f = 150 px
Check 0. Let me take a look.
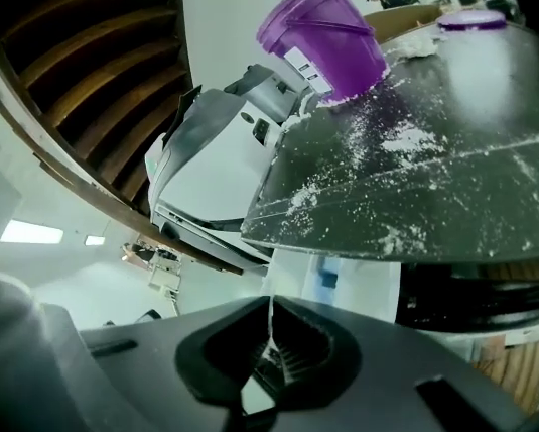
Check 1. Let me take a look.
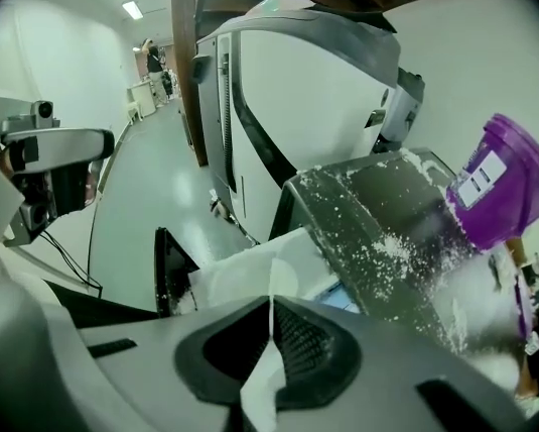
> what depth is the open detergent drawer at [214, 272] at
Approx. 12.8 cm
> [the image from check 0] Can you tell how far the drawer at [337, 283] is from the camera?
Approx. 13.3 cm
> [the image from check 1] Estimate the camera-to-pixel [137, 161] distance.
Approx. 152.1 cm
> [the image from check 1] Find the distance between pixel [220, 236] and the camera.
Approx. 102.0 cm
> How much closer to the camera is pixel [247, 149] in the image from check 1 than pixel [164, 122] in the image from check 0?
66.5 cm
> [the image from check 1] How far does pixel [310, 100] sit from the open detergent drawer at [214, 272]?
Approx. 33.8 cm
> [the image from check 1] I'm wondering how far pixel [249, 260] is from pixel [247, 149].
Approx. 38.0 cm
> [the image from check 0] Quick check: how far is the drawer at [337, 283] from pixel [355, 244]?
Approx. 6.3 cm
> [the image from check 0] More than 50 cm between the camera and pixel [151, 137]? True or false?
True
